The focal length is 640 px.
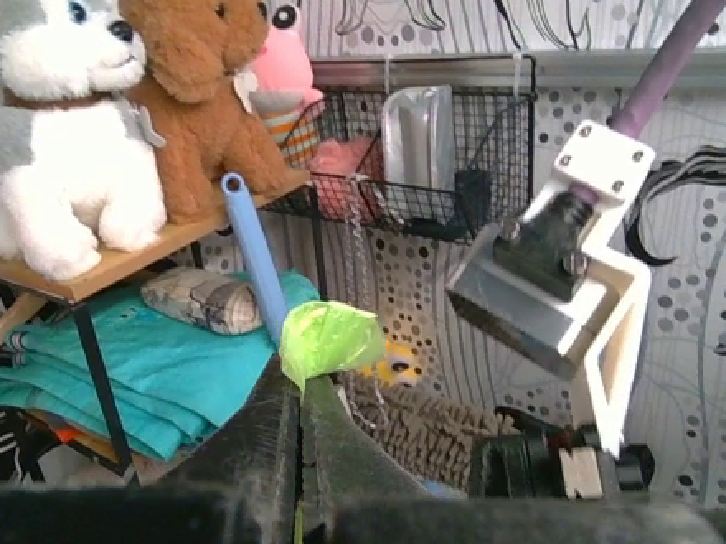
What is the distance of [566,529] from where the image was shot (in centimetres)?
3.5

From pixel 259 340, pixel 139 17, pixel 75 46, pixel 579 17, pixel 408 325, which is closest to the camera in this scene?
pixel 75 46

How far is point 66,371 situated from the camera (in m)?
0.561

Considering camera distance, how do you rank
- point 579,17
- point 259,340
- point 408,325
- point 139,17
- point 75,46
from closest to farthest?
point 75,46, point 139,17, point 259,340, point 579,17, point 408,325

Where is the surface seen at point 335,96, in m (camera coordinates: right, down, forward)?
(-0.036, -0.221, 0.824)

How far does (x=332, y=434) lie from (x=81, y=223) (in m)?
0.467

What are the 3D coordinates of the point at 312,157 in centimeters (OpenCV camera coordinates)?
(-6.0, -13.4, 76.4)

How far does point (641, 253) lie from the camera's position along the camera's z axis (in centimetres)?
71.4

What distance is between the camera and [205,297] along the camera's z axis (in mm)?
602

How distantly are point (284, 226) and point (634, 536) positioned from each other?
930mm

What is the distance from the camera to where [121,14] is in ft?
1.669

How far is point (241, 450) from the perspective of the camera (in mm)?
90

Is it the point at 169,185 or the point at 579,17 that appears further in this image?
the point at 579,17

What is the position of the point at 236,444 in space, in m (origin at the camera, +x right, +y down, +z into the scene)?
(-0.019, 0.025, 0.092)

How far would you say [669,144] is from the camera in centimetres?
65.5

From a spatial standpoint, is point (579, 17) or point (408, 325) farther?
point (408, 325)

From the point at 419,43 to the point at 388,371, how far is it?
441 mm

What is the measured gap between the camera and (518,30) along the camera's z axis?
2.272 ft

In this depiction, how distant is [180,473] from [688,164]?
67.6cm

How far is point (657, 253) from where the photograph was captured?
0.705m

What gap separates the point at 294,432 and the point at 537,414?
33.16 inches

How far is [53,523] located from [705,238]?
0.733m

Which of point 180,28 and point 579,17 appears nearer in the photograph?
point 180,28
